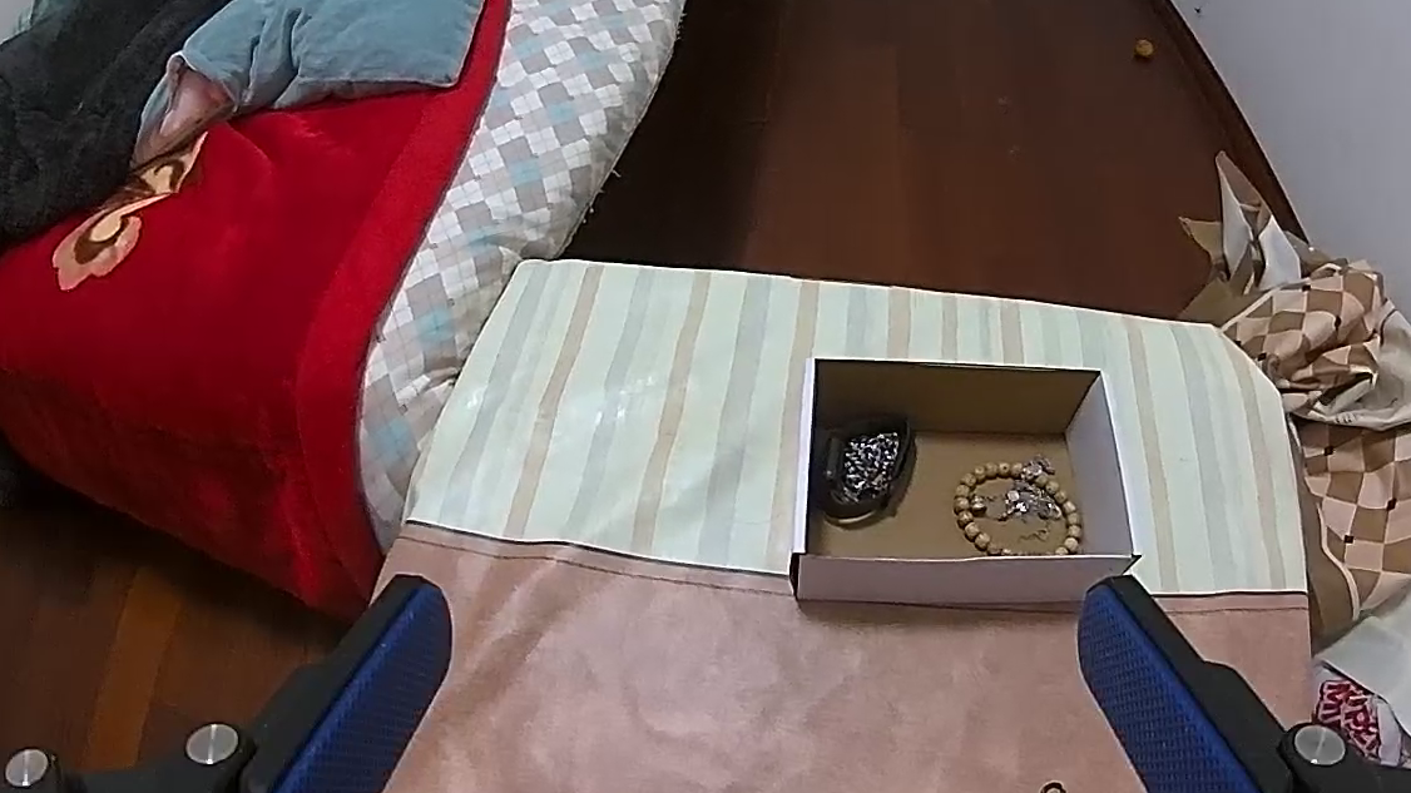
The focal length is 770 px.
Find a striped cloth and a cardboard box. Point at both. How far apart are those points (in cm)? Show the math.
Striped cloth: at (625, 407), depth ≈ 48.7 cm
Cardboard box: at (974, 414), depth ≈ 45.4 cm
Difference in the image plane ≈ 21.6 cm
Depth difference = 48.7 - 45.4 = 3.3 cm
Distance = √(difference in the image plane² + depth difference²) = √(21.6² + 3.3²) = 21.9 cm
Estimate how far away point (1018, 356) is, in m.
0.506
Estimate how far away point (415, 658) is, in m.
0.096
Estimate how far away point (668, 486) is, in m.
0.454
